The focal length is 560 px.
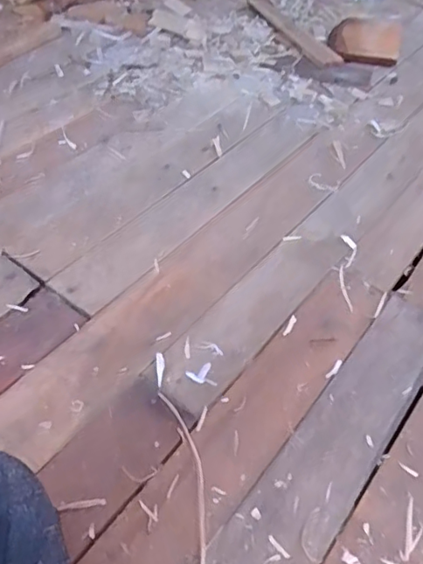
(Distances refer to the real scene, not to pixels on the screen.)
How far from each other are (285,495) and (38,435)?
0.276 metres

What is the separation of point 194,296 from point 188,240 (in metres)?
0.117

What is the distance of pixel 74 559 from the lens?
54.5 centimetres

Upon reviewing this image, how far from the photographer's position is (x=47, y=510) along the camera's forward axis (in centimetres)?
36.8

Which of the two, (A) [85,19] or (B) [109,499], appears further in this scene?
(A) [85,19]

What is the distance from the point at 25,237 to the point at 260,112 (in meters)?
0.543

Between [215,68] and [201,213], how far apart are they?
458 millimetres

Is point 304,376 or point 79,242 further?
point 79,242

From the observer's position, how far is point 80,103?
108.9 cm

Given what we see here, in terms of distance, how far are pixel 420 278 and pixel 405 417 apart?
0.248 metres

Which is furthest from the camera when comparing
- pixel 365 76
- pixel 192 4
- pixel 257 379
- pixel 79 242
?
pixel 192 4

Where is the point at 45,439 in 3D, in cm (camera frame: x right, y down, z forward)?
(-18.4, 17.4, 62.3)

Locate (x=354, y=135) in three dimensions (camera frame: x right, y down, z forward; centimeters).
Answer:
(27.5, -28.3, 108.4)

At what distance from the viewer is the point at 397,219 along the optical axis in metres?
0.942

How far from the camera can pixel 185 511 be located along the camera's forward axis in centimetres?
58.6

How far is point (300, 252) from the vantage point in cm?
85.8

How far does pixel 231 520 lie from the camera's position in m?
0.583

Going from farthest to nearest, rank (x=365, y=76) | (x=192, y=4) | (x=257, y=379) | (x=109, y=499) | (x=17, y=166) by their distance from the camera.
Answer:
(x=192, y=4) > (x=365, y=76) > (x=17, y=166) > (x=257, y=379) > (x=109, y=499)

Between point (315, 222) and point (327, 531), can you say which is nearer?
point (327, 531)

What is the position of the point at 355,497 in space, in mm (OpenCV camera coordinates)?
(153, 229, 611)

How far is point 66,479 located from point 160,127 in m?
0.684

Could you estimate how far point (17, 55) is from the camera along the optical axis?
46.51 inches

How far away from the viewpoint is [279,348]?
74.2 cm
